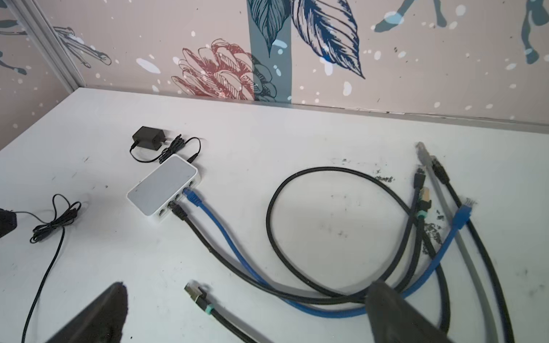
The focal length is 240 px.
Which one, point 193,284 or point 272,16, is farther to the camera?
point 272,16

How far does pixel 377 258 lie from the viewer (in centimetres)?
32.3

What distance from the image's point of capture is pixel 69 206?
1.211ft

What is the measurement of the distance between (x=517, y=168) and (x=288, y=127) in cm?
34.4

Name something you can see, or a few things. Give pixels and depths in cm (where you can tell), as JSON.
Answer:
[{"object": "switch", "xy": [163, 186], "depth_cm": 37.4}, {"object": "table", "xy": [315, 136], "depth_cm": 45.7}, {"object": "springy cable", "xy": [241, 331]}]

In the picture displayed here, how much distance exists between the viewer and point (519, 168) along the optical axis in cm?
39.9

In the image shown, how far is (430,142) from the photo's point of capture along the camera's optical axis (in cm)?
43.7

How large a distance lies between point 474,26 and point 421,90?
0.111 metres

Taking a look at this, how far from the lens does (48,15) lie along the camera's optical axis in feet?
1.707

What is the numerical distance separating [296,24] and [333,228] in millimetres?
341

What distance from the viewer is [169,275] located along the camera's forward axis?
312mm

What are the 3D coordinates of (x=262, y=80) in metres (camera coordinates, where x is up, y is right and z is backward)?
(0.190, -0.030, -0.534)

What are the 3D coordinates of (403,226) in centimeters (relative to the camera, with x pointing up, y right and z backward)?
(-6.6, 16.7, -34.8)

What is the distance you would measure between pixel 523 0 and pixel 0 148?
1.036 m

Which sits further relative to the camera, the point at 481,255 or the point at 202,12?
the point at 202,12

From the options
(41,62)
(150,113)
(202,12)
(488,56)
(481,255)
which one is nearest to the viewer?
(481,255)

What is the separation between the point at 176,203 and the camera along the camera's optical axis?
1.240 ft

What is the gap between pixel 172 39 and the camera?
51.1cm
